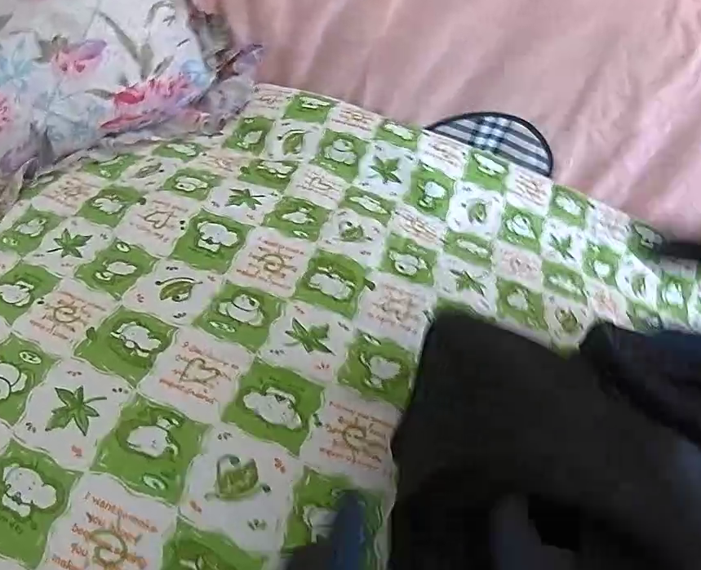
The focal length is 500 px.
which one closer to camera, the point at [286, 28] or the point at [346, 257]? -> The closer one is the point at [346, 257].
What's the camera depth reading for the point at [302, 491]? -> The point at [302, 491] sits about 7.4 in away.
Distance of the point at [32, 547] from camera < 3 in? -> No
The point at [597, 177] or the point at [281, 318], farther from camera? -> The point at [597, 177] sits farther back.
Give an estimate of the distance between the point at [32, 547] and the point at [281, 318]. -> About 6.7 in apart.
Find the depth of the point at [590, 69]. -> That's 14.7 in.
